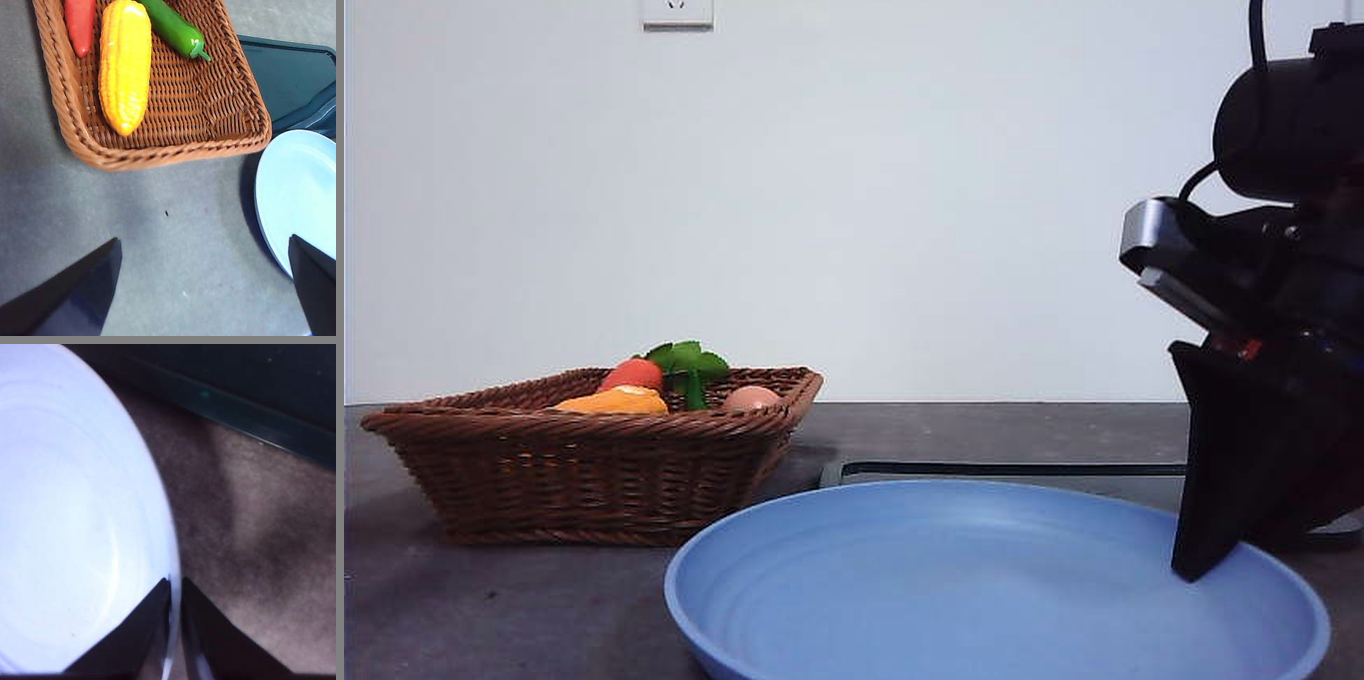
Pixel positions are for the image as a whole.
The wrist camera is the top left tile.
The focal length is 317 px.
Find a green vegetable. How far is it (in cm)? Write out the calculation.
Pixel: (174, 29)
Edge pixels: (164, 41), (183, 18)
Apparent size = sqrt((183 - 164)**2 + (41 - 18)**2) = 30 px
True size ~ 3.2 cm
Depth = focal length * true size / apparent size = 317 * 3.2 / 30 = 33.8 cm
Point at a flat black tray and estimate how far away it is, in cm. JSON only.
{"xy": [306, 91], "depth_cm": 48.1}
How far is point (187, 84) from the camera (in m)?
0.37
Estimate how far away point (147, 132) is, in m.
0.32
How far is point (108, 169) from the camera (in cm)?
23.3
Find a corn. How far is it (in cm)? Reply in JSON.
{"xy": [124, 64], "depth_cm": 27.6}
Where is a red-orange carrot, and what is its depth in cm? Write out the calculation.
Pixel: (79, 24)
Edge pixels: (67, 28), (93, 28)
Apparent size = 93 - 67 = 26 px
True size ~ 2.3 cm
Depth = focal length * true size / apparent size = 317 * 2.3 / 26 = 28.0 cm
